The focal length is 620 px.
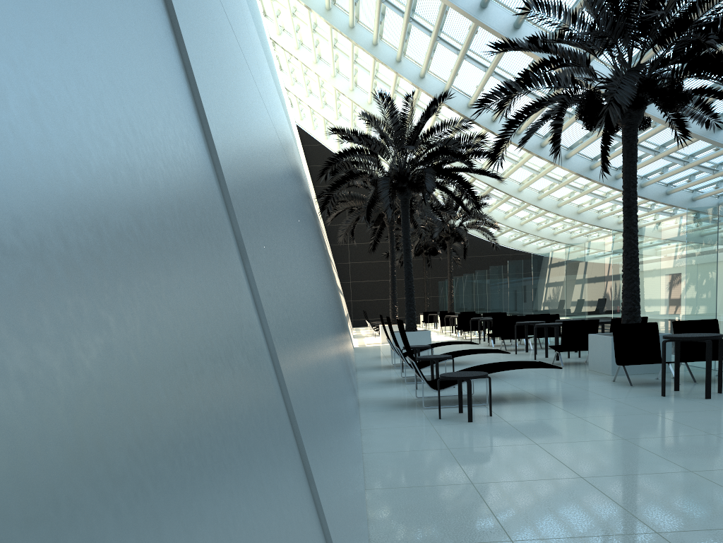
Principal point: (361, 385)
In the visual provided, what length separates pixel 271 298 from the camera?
2.17 m

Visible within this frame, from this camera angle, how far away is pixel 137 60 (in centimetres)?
124

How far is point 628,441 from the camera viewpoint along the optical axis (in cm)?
563

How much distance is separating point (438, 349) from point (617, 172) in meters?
10.0

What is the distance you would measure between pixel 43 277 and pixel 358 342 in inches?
904

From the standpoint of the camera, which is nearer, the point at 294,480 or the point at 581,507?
the point at 294,480

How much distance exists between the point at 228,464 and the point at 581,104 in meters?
11.5

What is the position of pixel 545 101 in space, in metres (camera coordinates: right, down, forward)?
(3.22, -4.98, 10.78)

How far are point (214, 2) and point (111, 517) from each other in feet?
11.2

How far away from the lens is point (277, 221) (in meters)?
3.39

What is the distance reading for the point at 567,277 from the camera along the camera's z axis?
15595mm

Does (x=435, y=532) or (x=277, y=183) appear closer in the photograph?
(x=435, y=532)

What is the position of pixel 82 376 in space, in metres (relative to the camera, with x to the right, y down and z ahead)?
(-0.28, -0.01, 0.63)

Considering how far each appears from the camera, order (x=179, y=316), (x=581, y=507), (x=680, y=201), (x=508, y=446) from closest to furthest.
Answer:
1. (x=179, y=316)
2. (x=581, y=507)
3. (x=508, y=446)
4. (x=680, y=201)

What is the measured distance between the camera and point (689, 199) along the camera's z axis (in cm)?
2174

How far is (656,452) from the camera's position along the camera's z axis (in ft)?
17.1

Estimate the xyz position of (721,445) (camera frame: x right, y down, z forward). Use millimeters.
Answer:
(3115, 509, 5331)

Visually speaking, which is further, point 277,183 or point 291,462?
point 277,183

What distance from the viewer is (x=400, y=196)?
15818 millimetres

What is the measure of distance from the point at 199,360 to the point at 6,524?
0.66m

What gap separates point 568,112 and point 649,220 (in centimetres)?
1164

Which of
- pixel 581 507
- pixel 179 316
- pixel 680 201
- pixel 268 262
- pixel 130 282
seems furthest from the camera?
pixel 680 201

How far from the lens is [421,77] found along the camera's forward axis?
2103 cm
